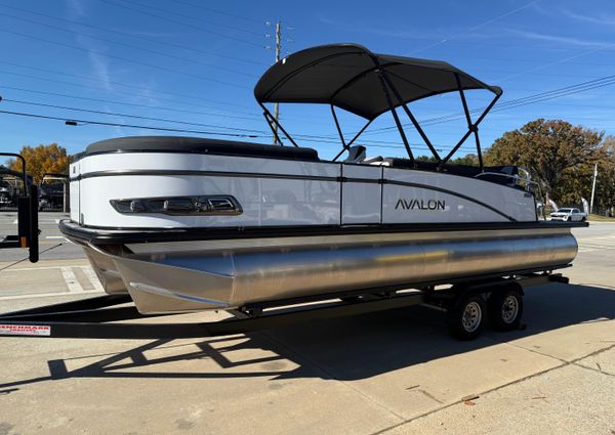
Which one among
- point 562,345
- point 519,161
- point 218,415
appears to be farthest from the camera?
point 519,161

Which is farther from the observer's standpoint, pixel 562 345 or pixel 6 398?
pixel 562 345

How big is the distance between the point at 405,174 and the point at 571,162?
199 ft

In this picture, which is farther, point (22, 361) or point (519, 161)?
point (519, 161)

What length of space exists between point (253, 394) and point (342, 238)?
1584 millimetres

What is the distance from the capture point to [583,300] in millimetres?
8203

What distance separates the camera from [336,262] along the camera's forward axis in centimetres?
423

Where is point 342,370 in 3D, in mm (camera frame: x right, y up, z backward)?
(345, -1489, -4434)

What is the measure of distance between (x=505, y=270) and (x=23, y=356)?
5642 mm

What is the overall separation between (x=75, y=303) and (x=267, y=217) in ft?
7.43

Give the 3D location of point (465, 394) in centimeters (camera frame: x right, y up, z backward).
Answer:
(137, -153, -393)

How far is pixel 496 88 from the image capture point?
6.17 metres

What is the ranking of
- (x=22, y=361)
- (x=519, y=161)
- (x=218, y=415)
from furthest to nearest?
(x=519, y=161) → (x=22, y=361) → (x=218, y=415)

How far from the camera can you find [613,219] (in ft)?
182

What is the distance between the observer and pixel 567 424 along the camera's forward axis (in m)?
3.45

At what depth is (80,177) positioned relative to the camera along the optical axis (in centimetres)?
382

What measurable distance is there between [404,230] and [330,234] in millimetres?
942

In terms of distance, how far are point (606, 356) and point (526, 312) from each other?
83.7 inches

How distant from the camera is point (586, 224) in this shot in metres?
7.29

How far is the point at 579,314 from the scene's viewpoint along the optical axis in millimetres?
7102

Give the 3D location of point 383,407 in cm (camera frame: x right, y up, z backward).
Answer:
(61, -152, -362)

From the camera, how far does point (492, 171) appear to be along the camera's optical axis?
6.43m

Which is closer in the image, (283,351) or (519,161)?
(283,351)
